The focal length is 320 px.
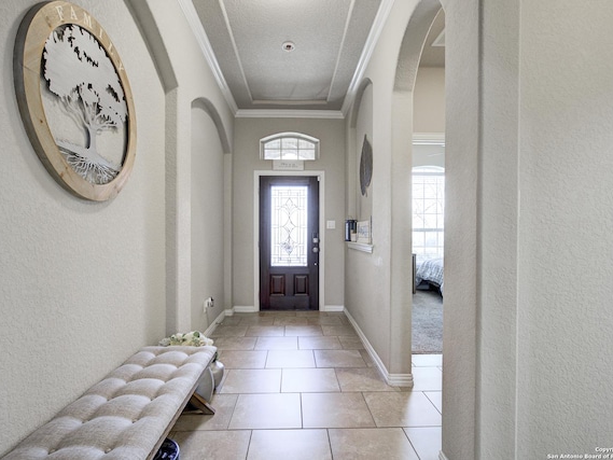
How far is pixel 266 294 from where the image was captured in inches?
194

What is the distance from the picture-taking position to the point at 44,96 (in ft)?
3.97

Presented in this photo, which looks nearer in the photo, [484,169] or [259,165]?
[484,169]

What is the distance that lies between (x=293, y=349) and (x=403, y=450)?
1.62 meters

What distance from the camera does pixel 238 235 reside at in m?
4.85

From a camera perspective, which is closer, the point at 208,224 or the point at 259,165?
the point at 208,224

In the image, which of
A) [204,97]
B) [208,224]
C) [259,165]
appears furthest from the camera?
[259,165]

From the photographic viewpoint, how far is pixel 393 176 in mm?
2566

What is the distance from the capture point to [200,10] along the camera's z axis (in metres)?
2.63

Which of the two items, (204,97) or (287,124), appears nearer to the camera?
(204,97)

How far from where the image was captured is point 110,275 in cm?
170

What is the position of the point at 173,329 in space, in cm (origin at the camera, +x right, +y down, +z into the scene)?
(-103, 77, 244)

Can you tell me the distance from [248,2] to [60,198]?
7.28ft

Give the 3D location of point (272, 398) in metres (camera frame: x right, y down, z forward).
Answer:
(-0.26, 1.24, 2.33)

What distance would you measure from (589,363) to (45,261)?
231cm

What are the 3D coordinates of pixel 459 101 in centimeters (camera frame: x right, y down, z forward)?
(71, -60, 151)

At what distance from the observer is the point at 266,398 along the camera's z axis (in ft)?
7.64

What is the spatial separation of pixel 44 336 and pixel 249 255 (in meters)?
3.64

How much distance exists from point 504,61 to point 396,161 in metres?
1.23

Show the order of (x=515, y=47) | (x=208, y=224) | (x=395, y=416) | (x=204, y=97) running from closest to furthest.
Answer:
1. (x=515, y=47)
2. (x=395, y=416)
3. (x=204, y=97)
4. (x=208, y=224)

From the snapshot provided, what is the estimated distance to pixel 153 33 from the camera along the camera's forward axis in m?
2.11

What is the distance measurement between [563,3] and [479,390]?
167 centimetres

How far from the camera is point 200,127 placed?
340 cm
